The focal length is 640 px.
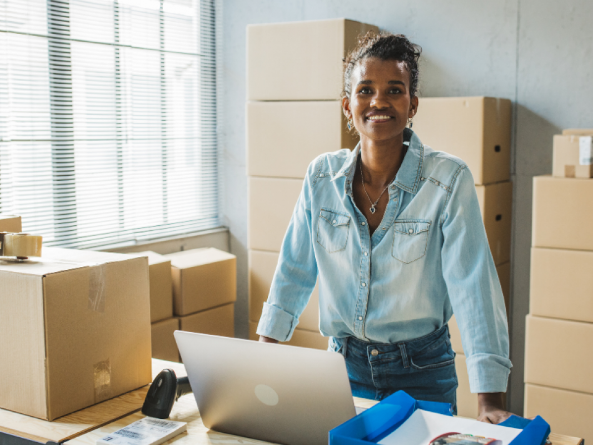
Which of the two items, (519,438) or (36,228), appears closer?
(519,438)

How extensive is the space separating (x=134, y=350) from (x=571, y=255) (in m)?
1.99

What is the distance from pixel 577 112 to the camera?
122 inches

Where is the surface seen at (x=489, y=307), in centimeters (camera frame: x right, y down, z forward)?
(40, 18, 134)

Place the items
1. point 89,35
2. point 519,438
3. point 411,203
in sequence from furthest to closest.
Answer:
point 89,35 > point 411,203 > point 519,438

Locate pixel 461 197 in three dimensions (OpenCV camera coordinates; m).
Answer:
(0.36, -0.06, 1.41)

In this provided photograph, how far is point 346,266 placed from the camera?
1.54 m

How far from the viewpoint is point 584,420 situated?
9.11 ft

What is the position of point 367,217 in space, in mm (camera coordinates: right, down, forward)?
(173, -13, 1567)

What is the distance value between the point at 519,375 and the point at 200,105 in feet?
8.09

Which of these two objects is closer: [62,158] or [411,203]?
[411,203]

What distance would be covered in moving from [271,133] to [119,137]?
83 cm

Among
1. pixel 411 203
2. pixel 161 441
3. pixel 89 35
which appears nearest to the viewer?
pixel 161 441

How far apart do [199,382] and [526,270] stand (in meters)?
2.45

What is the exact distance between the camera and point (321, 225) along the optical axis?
62.5 inches

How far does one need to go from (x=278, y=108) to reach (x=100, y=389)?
2244mm

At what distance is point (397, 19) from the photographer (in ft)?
11.6

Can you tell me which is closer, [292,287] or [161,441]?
[161,441]

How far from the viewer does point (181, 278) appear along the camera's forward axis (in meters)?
3.36

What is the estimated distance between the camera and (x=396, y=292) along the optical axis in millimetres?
1485

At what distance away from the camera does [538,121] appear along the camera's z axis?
3.20m

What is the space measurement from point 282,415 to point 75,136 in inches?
97.0

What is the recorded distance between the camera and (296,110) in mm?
3385
